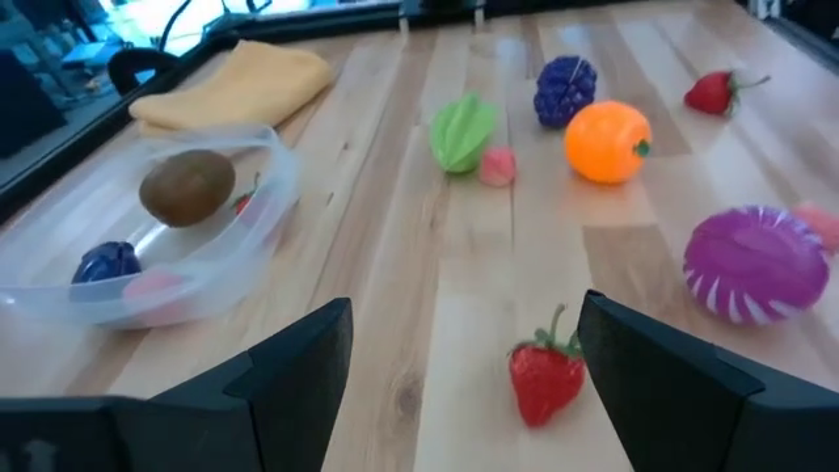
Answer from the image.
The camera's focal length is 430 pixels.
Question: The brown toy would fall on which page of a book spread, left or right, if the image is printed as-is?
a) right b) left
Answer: b

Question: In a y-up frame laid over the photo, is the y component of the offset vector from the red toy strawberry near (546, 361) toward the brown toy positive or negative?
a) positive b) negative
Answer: a

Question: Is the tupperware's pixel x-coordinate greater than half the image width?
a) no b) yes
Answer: a

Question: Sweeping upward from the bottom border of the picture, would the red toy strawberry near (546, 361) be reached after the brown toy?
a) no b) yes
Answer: a

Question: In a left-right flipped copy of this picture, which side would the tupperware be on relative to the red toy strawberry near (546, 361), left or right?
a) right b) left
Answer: a

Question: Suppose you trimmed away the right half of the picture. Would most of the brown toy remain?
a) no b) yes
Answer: b

